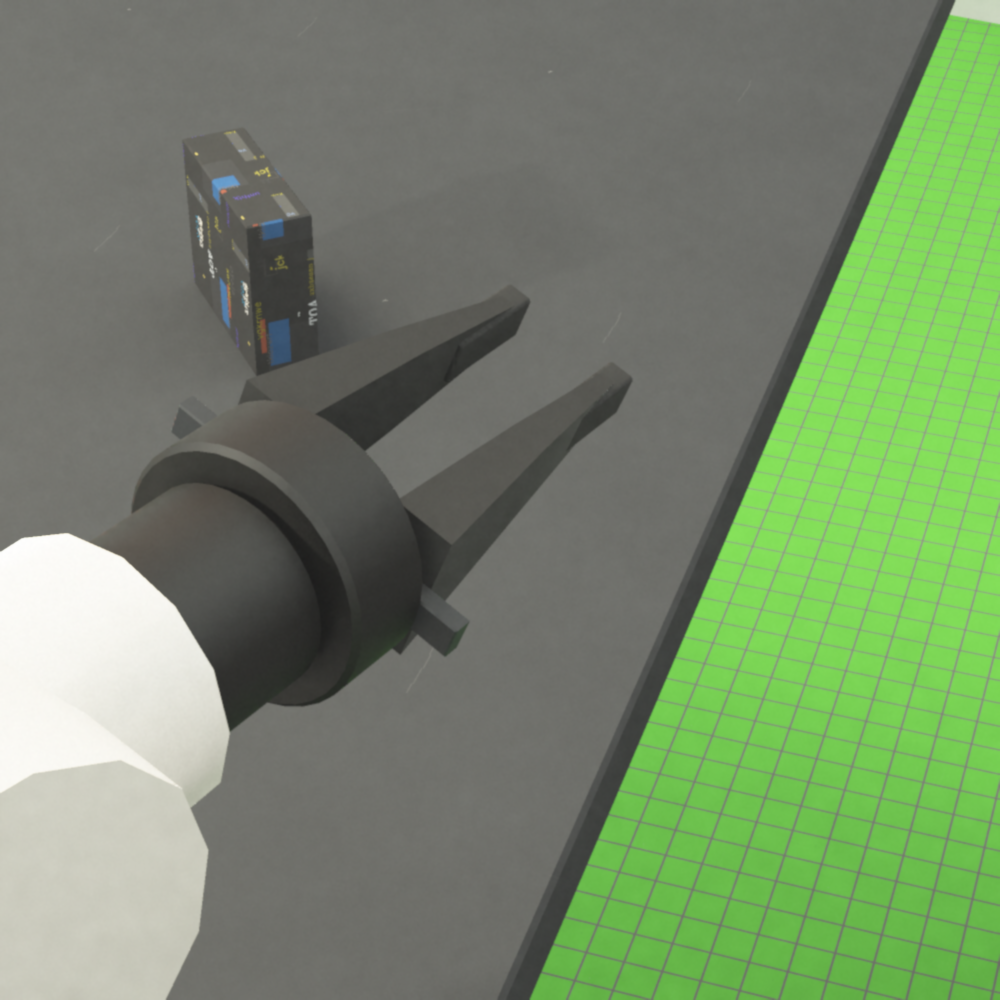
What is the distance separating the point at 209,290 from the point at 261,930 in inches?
14.80

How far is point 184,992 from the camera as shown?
27.86 inches

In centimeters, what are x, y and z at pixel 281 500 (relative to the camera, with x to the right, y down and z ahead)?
(-5.1, 0.0, 53.8)

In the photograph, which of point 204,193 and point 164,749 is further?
point 204,193

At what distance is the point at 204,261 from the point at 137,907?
585mm

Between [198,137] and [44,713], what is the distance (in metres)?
0.587

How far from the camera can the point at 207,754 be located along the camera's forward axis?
0.507m

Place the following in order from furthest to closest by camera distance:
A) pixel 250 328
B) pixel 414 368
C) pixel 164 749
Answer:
pixel 250 328
pixel 414 368
pixel 164 749

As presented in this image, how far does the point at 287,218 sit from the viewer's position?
3.107 ft

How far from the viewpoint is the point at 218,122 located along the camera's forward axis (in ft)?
3.852

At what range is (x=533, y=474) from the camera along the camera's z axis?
61.3cm

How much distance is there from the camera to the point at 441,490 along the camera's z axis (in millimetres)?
575

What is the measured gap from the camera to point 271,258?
0.954 m

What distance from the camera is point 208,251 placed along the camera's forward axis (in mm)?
1008

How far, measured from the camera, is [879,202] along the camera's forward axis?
2900 mm

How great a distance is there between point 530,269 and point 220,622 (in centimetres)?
55.9

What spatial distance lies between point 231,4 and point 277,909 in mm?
690

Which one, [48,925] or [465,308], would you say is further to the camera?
[465,308]

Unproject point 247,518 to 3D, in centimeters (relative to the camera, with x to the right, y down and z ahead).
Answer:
(-5.8, 0.4, 53.7)

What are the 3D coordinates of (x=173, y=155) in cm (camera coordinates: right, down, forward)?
(-16.1, -16.9, 114.6)

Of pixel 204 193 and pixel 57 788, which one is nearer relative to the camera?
pixel 57 788

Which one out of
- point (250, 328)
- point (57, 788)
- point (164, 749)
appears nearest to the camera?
point (57, 788)
